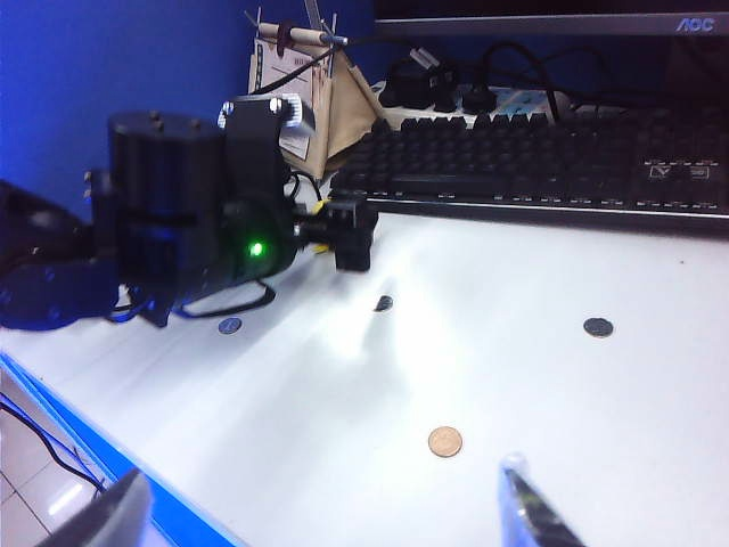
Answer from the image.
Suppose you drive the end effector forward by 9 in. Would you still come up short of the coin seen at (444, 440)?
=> No
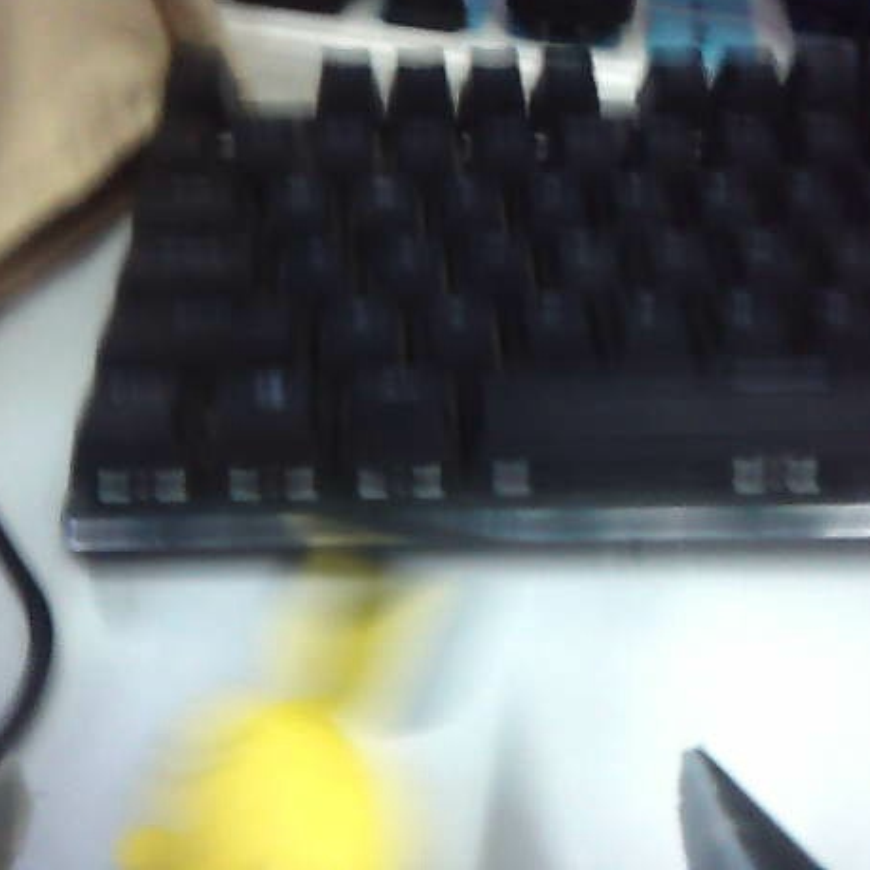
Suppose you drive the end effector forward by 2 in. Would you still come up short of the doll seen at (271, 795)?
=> No
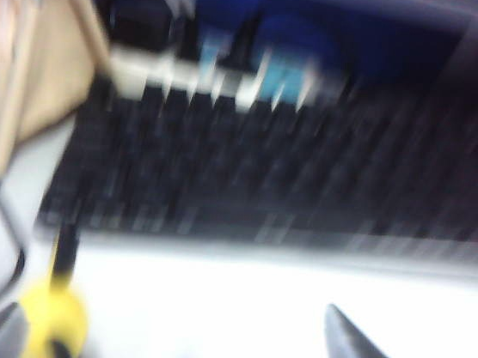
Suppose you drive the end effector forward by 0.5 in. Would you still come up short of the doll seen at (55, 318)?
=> Yes
